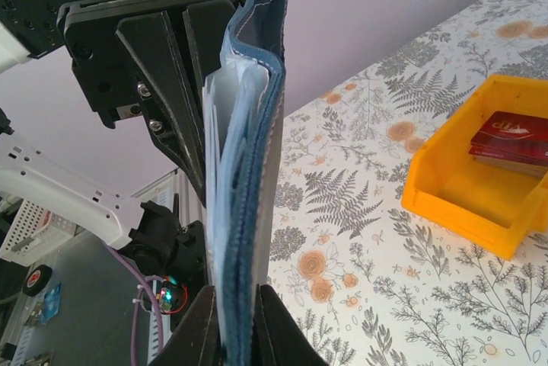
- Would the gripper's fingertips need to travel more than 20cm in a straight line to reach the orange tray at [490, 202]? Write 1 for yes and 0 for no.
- 1
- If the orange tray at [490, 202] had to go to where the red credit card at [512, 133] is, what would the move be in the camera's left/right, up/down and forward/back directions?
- Right: 2.6cm; up: 7.8cm; forward: 0.1cm
